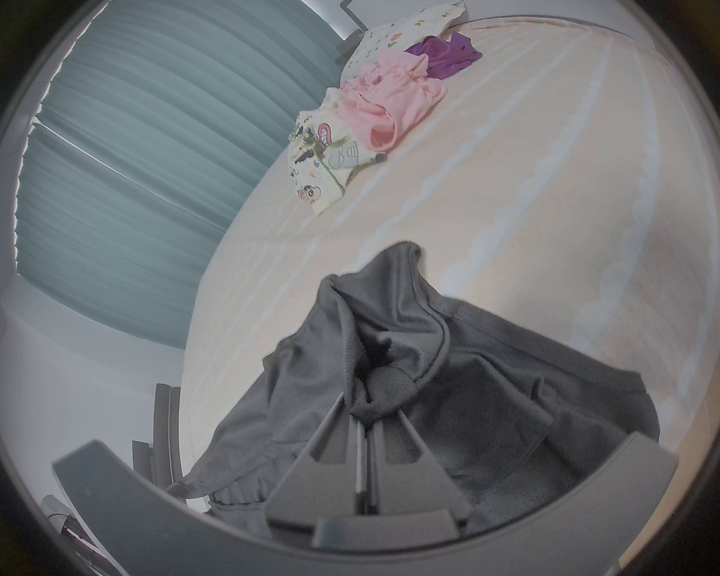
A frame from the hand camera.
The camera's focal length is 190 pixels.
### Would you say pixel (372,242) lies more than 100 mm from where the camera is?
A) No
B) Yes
B

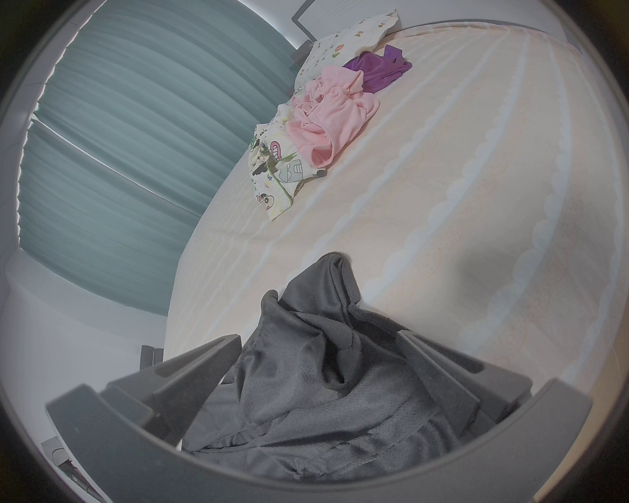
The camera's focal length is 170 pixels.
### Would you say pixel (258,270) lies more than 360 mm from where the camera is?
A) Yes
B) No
B

